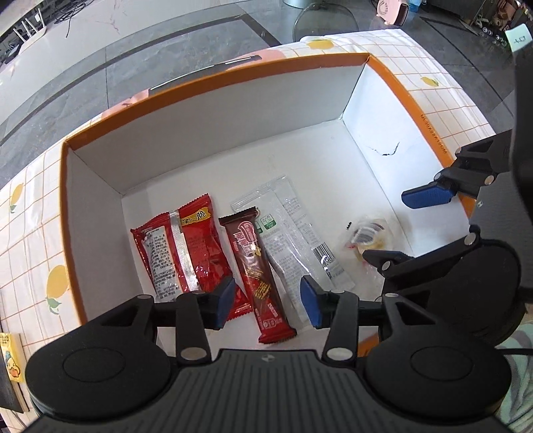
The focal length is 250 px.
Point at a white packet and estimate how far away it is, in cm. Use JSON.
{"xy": [291, 257], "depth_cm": 23.1}
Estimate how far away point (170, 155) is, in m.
0.229
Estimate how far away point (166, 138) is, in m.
0.203
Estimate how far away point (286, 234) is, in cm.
23.7
